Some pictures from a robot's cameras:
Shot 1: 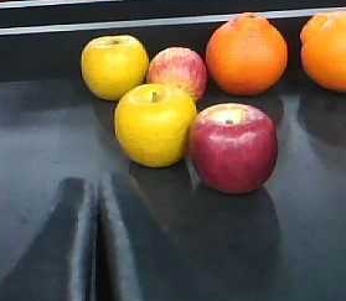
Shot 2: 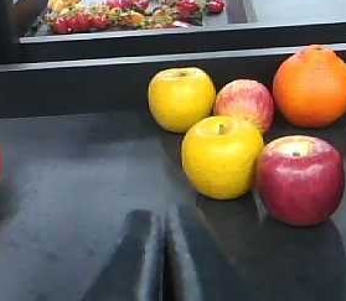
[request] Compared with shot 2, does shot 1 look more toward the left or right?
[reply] right
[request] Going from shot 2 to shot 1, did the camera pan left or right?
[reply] right
